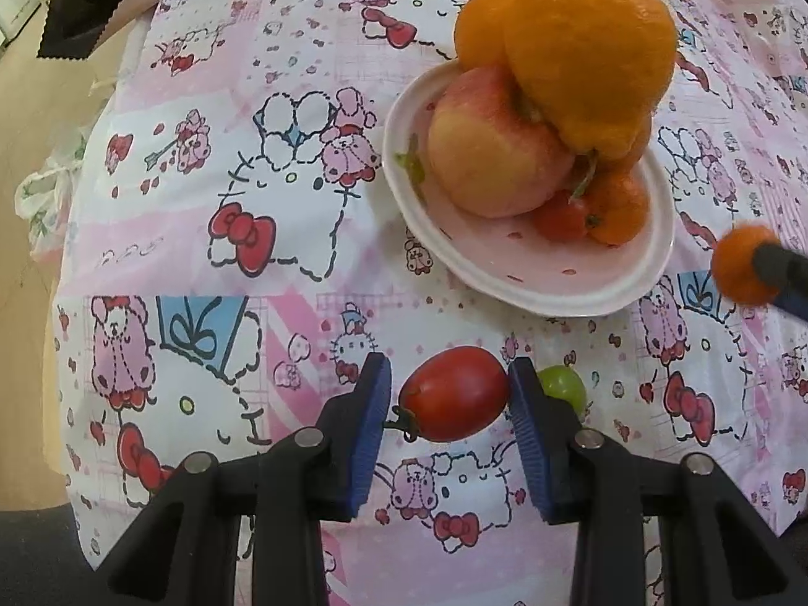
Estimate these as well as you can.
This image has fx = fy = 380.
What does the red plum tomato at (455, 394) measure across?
3.1 cm.
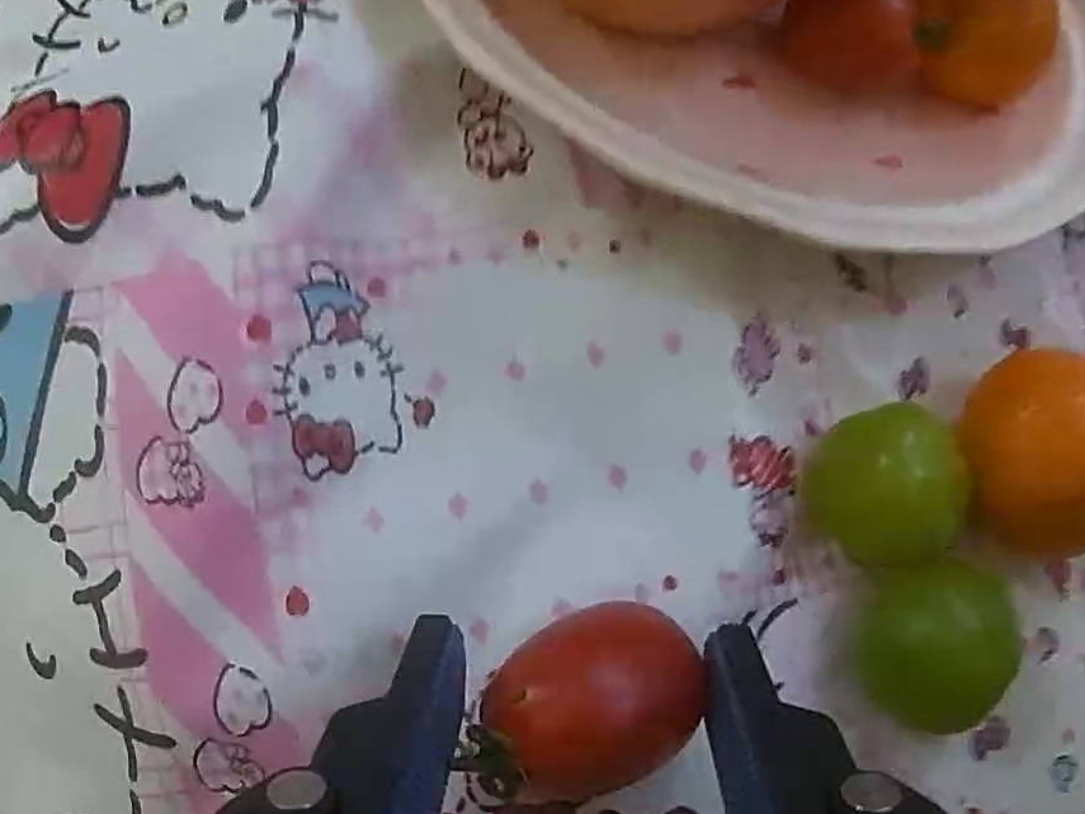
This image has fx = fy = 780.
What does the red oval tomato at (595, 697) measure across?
3.4 cm.
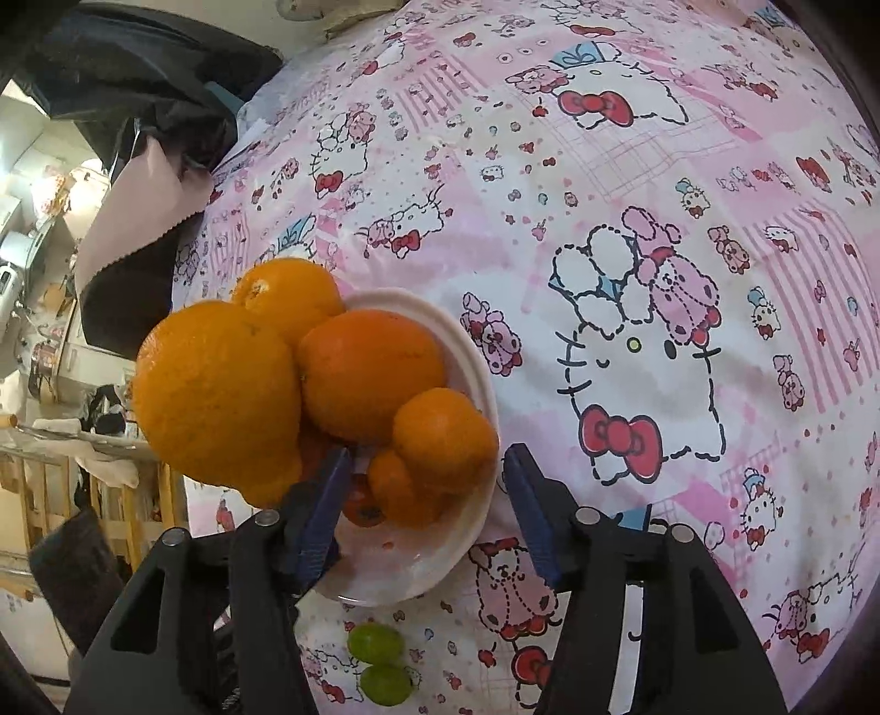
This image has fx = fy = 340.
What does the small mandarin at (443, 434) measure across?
4.0 cm.
